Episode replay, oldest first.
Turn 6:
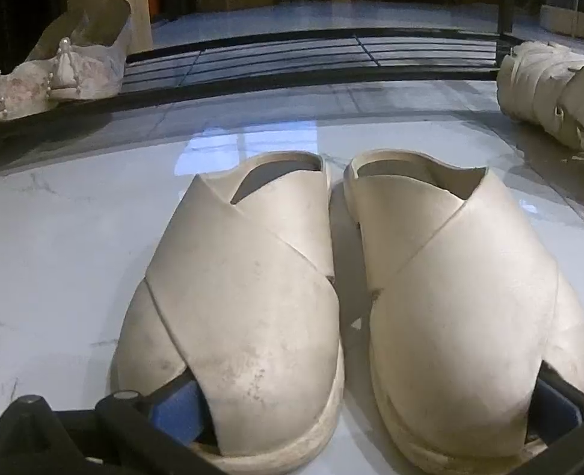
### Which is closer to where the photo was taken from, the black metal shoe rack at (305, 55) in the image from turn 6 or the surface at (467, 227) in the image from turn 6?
surface at (467, 227) in the image from turn 6

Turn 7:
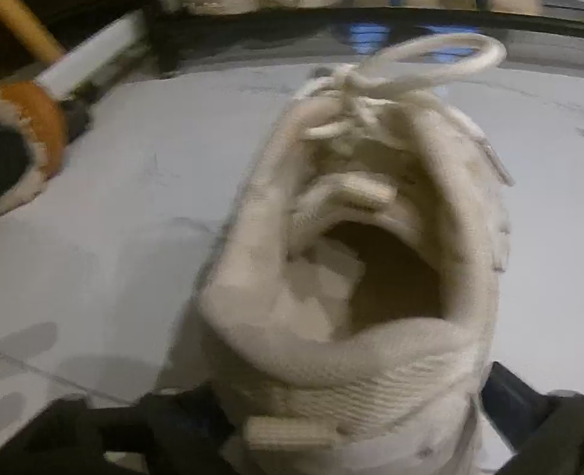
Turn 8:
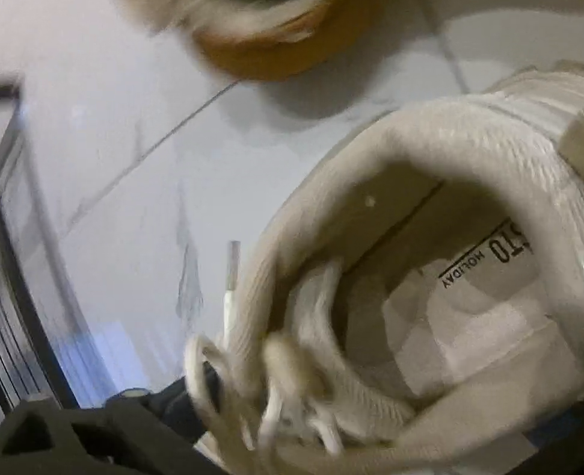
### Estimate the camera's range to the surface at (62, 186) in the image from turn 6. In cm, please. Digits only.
38.5

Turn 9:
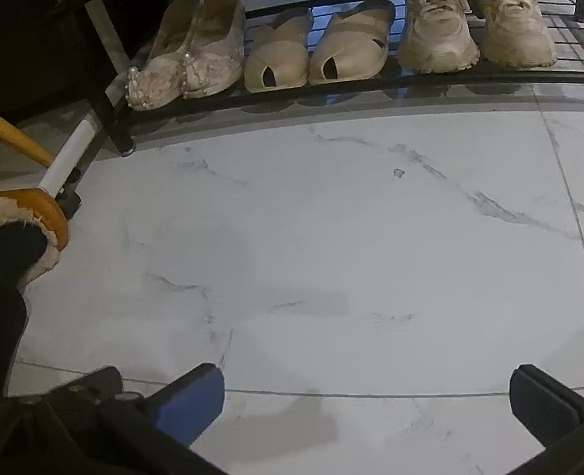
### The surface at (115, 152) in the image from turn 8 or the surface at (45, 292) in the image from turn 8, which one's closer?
surface at (115, 152) in the image from turn 8

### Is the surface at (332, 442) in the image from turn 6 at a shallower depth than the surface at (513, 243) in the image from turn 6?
no

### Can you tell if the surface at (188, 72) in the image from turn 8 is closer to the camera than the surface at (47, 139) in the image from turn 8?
yes

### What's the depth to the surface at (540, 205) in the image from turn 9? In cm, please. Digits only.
41.0

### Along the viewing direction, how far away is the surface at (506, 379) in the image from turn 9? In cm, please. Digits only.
31.8

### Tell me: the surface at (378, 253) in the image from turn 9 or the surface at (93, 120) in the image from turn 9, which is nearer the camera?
surface at (378, 253) in the image from turn 9

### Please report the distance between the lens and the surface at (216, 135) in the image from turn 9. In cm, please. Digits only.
63.0

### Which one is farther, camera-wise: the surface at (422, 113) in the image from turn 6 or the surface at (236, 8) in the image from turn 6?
surface at (236, 8) in the image from turn 6

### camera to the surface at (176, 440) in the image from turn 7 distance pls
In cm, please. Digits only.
7.4

